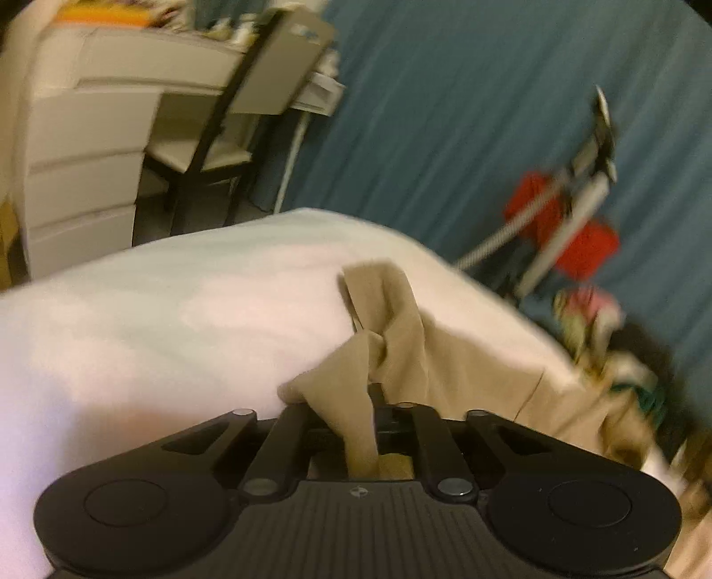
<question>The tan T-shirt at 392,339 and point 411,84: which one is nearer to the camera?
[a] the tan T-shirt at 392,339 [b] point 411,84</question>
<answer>[a]</answer>
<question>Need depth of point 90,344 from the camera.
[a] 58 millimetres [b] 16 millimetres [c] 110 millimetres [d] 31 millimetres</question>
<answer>[c]</answer>
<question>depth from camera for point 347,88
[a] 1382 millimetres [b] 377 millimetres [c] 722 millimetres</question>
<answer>[a]</answer>
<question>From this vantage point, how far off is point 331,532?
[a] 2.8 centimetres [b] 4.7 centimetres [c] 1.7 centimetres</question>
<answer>[b]</answer>
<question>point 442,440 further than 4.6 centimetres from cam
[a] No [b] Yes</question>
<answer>[b]</answer>
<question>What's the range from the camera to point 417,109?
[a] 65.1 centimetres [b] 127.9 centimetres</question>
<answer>[b]</answer>
